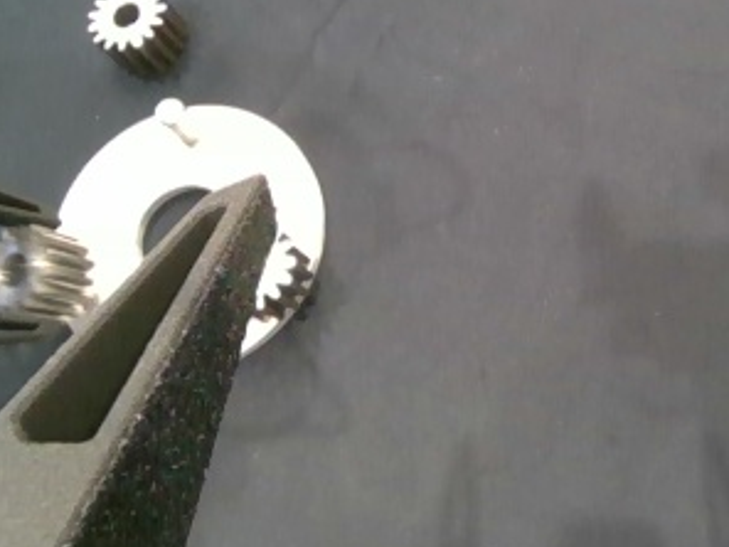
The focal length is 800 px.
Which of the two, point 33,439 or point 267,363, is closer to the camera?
point 33,439

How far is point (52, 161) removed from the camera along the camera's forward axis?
46.1 centimetres

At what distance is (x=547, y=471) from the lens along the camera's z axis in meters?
0.345

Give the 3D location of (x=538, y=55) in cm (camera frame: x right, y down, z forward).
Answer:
(8.9, -11.2, 39.9)

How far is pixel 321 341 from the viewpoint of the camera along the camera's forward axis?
0.390 metres

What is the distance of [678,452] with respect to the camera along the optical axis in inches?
13.02

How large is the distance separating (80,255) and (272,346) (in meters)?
0.106

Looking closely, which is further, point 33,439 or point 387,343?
point 387,343

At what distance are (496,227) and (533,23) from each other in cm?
11.4

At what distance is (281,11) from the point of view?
1.473 ft

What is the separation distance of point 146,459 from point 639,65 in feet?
1.174

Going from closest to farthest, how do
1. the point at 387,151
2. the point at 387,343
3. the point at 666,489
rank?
1. the point at 666,489
2. the point at 387,343
3. the point at 387,151

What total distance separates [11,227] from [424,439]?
214 mm

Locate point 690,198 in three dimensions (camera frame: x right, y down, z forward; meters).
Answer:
(0.154, -0.035, 0.357)

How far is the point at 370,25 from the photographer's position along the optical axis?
43.1 cm

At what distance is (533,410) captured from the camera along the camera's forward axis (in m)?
0.353

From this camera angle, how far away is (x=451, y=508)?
352 millimetres

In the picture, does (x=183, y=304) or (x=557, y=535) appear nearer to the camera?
(x=183, y=304)

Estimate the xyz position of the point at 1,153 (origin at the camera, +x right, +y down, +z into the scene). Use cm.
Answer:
(-19.3, -6.6, 47.1)

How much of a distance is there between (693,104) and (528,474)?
19.4 cm

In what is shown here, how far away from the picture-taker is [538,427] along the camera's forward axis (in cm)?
35.0

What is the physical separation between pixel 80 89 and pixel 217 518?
0.809 ft

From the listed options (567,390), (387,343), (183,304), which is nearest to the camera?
(183,304)
